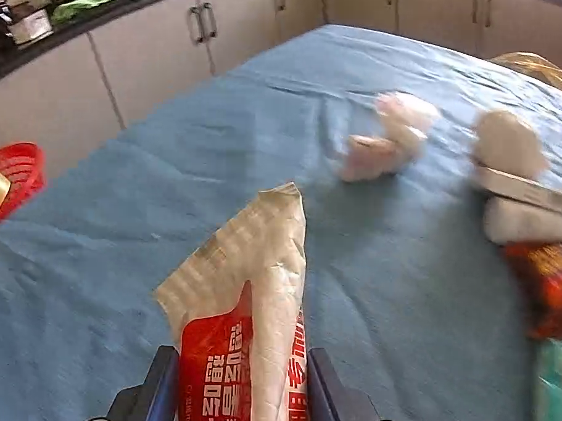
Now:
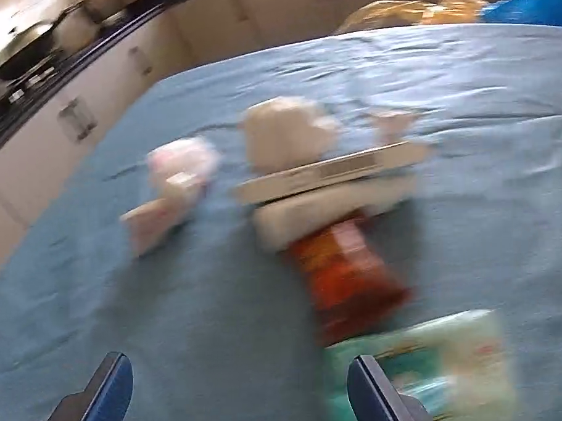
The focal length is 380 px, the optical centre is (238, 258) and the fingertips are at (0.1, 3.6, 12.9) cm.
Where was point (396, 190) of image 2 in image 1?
out of view
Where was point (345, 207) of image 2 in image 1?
out of view
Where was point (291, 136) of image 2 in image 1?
[523, 151]
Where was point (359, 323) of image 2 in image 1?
out of view
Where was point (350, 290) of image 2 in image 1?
out of view
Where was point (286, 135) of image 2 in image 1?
[520, 148]
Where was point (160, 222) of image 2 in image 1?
[379, 161]
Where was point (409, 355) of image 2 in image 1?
out of view
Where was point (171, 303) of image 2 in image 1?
[380, 242]
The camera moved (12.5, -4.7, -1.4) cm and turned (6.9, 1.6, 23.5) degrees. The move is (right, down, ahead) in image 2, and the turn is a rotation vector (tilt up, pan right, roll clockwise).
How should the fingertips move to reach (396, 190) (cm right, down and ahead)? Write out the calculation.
Match in image 1: out of view, so can't triangulate
Depth by eye: about 21.0 cm
Right of the camera: about 9.4 cm
Down from the camera: about -4.1 cm
From the fingertips = (right, down, depth) - fingertips = (9.4, -4.1, 21.0) - (0.1, 3.6, 12.9) = (9.3, -7.7, 8.1) cm
If I closed now, would that point be between the fingertips? no
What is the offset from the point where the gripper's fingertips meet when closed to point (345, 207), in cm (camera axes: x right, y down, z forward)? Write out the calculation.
Match in image 1: out of view, so can't triangulate
Depth by eye: about 20.8 cm
Right of the camera: about 6.1 cm
Down from the camera: about -2.9 cm
From the fingertips = (right, down, depth) - fingertips = (6.1, -2.9, 20.8) - (0.1, 3.6, 12.9) = (6.0, -6.5, 7.9) cm
If I closed now, would that point be between the fingertips? no
